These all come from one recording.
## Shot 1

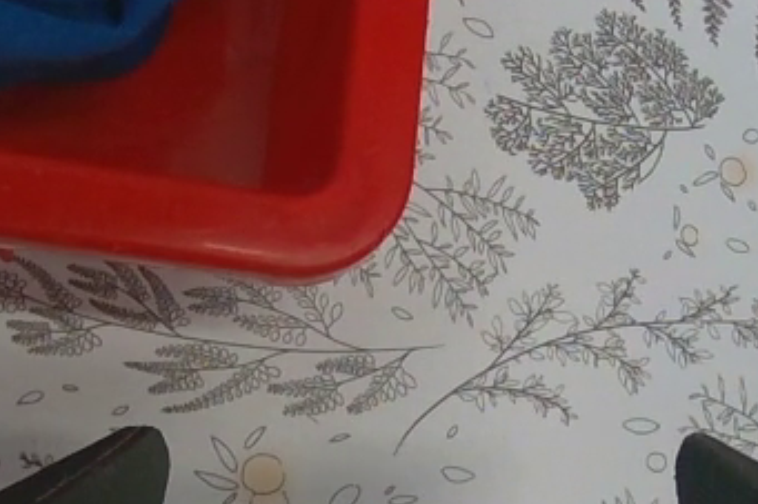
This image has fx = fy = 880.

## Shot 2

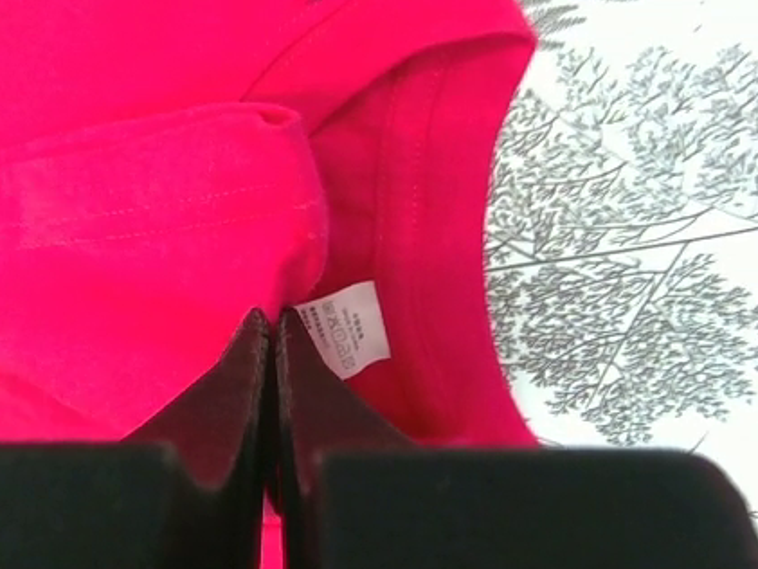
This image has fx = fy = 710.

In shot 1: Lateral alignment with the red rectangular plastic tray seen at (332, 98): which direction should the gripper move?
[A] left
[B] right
[A]
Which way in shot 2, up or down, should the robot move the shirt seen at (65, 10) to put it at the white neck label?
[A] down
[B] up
[A]
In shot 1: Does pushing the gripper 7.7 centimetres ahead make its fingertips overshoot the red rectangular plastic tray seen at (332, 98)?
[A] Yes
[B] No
[A]
